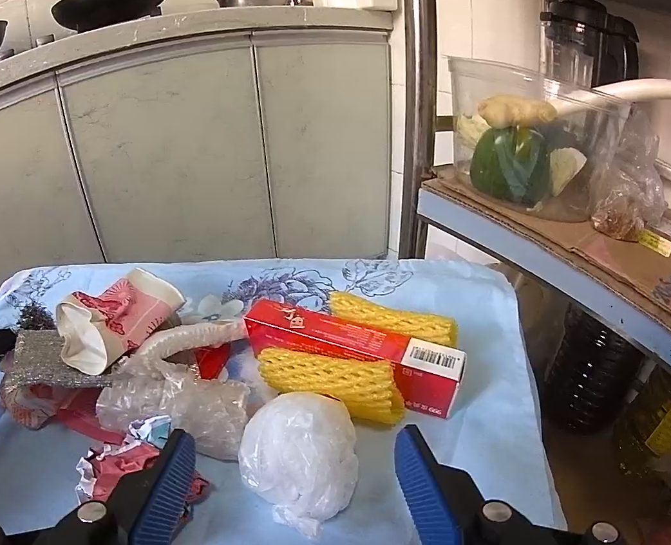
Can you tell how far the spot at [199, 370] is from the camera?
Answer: about 24.2 cm
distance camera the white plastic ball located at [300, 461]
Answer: about 15.2 cm
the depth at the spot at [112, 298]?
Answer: about 23.6 cm
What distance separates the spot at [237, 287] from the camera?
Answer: about 31.9 cm
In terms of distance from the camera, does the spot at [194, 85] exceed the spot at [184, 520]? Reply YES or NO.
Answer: YES
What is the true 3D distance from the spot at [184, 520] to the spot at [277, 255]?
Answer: about 84.8 cm
